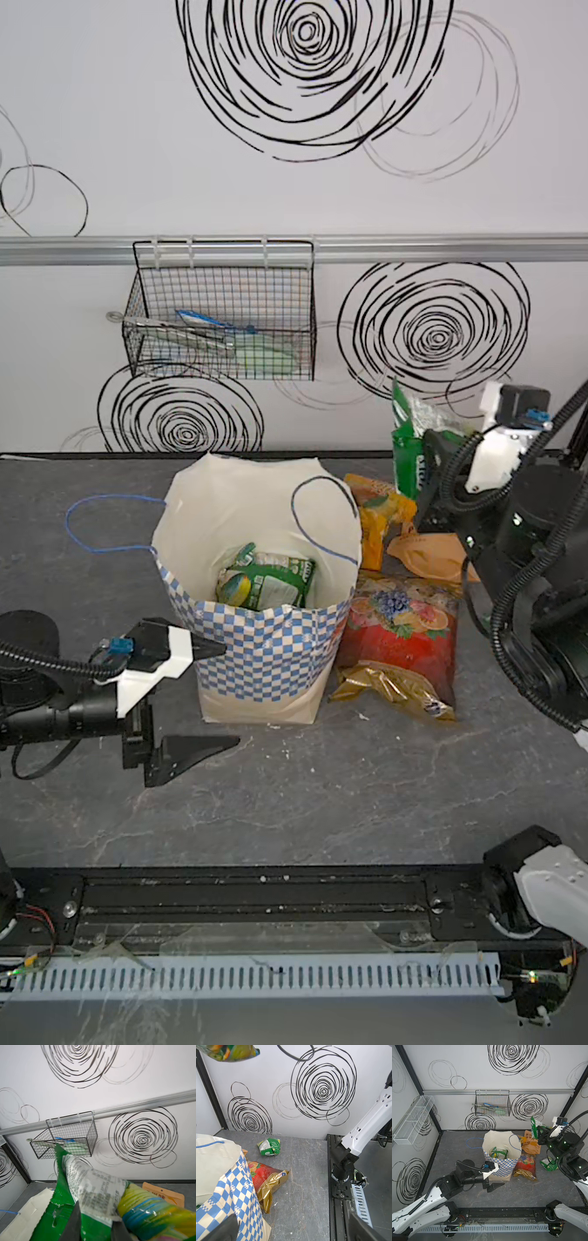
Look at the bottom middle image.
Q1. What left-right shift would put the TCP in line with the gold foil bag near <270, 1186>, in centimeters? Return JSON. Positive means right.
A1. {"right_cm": -7.6}

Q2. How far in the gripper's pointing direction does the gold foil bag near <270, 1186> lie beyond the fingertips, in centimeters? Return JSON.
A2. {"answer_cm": 25.1}

